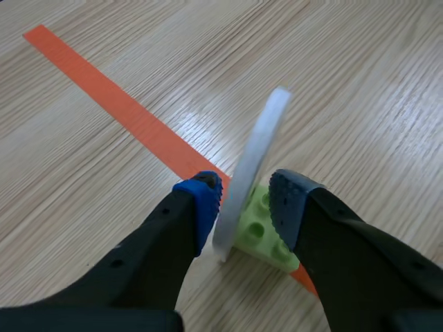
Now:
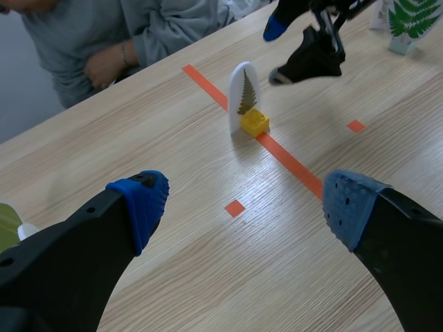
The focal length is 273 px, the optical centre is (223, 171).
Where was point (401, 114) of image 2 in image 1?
out of view
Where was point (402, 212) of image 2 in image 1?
on the gripper
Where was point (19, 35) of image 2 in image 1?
out of view
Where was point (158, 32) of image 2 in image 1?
out of view
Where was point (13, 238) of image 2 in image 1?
out of view
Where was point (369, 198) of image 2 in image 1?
on the gripper
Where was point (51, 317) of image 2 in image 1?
on the gripper
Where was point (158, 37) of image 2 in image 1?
out of view
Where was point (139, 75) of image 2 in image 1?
out of view
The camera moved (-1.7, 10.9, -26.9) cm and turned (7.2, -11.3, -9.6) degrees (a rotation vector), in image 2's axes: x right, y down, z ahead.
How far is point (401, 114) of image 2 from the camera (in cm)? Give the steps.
Match in image 1: out of view, so can't triangulate
Estimated depth ≈ 39.2 cm
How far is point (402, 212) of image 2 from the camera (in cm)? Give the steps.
Match in image 1: it moves with the camera, so can't triangulate
Estimated depth ≈ 8.5 cm
